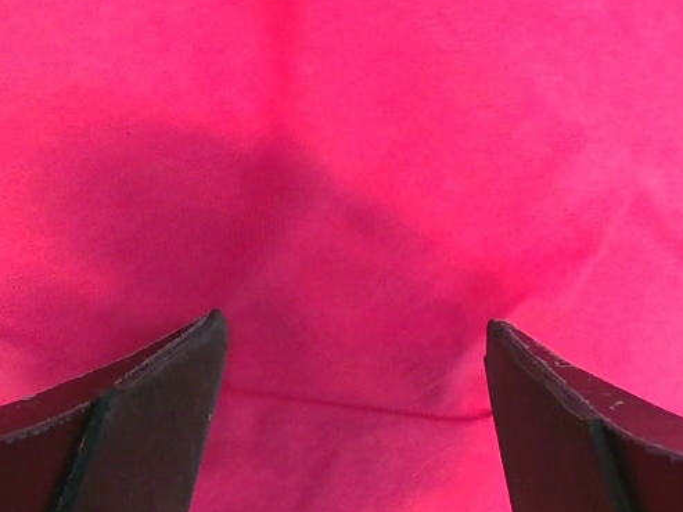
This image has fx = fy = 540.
Q: Is point (532, 90) set back farther from the camera than point (169, 211)?
A: yes
Q: Is point (597, 343) set back farther from the camera than point (227, 158)?
A: yes
Q: Is point (7, 151) set back farther from the camera than point (392, 128)?
A: no
Q: Estimate how far from the lens point (661, 260) is. (Unit: cm)
A: about 20.6cm
Q: What's the as-the-crow-flies distance from point (392, 128) to point (169, 211)? (Unit: cm)
A: about 6.8cm
Q: Point (597, 343) is how far from point (661, 260)? (Unit: cm)
A: about 4.2cm
